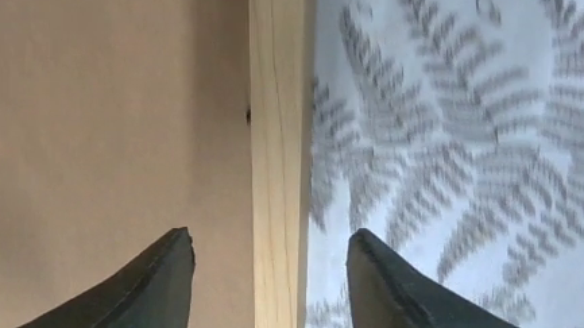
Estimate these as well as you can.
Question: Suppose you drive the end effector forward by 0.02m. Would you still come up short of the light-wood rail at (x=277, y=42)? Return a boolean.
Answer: True

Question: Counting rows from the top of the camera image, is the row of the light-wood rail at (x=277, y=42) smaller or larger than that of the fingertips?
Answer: Smaller.

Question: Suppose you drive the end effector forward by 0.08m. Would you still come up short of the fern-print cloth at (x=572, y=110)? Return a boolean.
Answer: False

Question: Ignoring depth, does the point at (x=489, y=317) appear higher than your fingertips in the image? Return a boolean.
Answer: False.

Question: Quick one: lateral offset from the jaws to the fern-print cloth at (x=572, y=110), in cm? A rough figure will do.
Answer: Right by 8cm.

